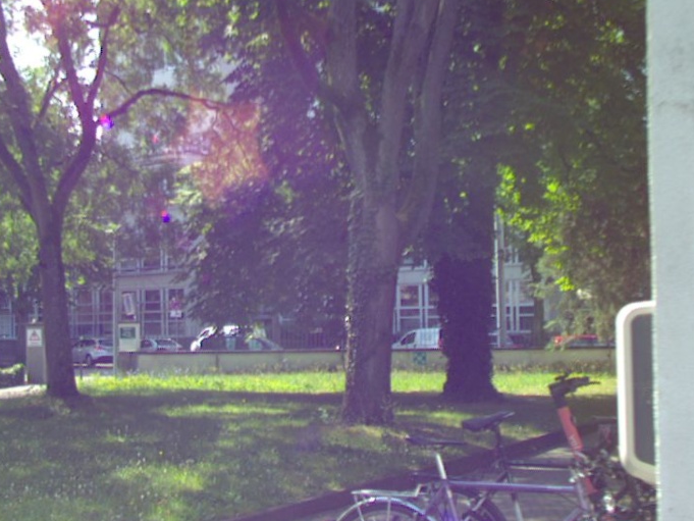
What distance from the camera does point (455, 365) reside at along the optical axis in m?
11.8

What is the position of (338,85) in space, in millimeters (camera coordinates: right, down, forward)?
(-171, -2959, 18004)

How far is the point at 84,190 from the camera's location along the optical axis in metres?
16.8

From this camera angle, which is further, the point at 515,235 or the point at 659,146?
the point at 659,146

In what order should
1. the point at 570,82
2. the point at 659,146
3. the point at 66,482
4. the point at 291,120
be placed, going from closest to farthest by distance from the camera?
the point at 66,482 < the point at 570,82 < the point at 659,146 < the point at 291,120

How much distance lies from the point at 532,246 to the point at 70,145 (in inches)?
323

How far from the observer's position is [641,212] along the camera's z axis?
2452 centimetres

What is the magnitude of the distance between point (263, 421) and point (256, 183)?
31.0 ft

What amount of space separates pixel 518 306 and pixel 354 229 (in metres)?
3.18

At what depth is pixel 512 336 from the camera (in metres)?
18.4

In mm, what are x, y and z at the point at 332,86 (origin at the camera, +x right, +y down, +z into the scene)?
(-280, -2963, 18036)

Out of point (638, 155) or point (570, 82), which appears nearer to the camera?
point (570, 82)

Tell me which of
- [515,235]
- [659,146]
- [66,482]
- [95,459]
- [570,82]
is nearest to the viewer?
[66,482]

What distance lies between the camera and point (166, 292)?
209 feet

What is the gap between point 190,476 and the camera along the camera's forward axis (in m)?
8.87

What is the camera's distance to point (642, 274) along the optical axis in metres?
24.4

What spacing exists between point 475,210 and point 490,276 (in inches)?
263

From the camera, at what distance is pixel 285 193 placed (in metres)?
19.9

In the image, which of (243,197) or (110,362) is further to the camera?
(243,197)

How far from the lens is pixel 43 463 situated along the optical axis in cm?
962

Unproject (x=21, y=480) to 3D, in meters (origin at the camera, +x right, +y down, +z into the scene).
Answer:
(-2.88, 1.90, 8.70)

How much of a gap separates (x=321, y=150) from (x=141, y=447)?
8.95m

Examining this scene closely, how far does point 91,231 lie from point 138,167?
256 inches
